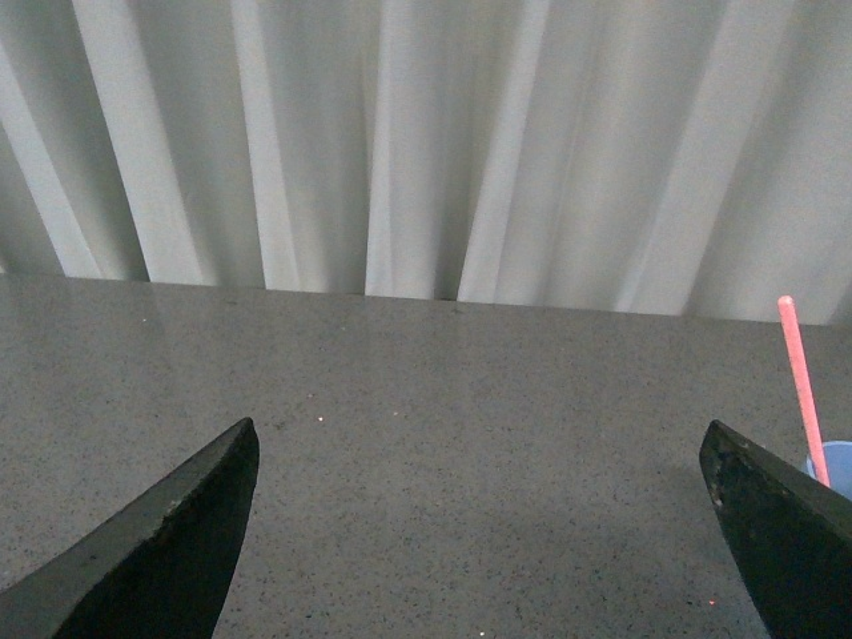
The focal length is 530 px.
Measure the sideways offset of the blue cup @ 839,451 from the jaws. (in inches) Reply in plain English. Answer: The lateral offset of the blue cup @ 839,451 from the gripper fingertips is 10.0 in to the right.
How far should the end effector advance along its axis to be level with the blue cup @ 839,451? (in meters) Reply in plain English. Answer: Looking down the gripper's axis, the fingertips are behind the blue cup @ 839,451 by 0.171 m.
